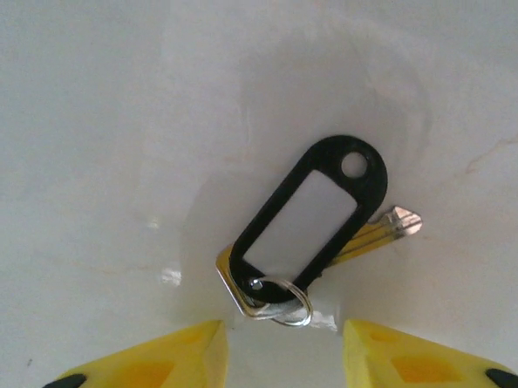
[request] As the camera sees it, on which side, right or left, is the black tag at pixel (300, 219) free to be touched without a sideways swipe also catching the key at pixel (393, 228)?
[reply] left
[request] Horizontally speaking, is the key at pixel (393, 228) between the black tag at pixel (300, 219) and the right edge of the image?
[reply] yes
